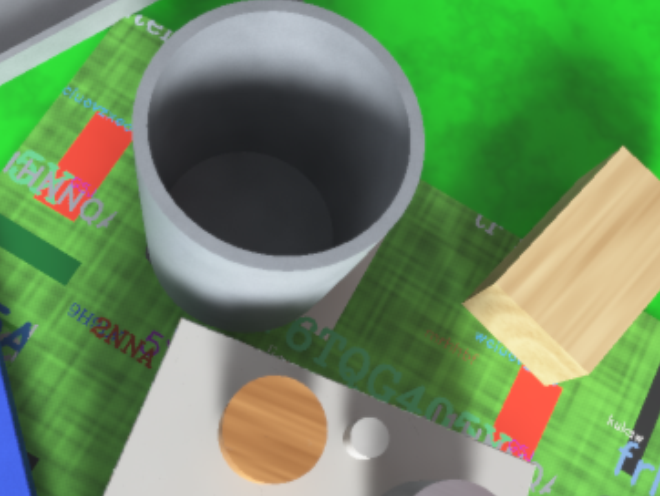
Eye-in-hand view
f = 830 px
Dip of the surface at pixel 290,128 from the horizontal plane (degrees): 88
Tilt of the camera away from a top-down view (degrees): 20
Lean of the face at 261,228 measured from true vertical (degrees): 90
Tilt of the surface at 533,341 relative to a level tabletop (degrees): 90
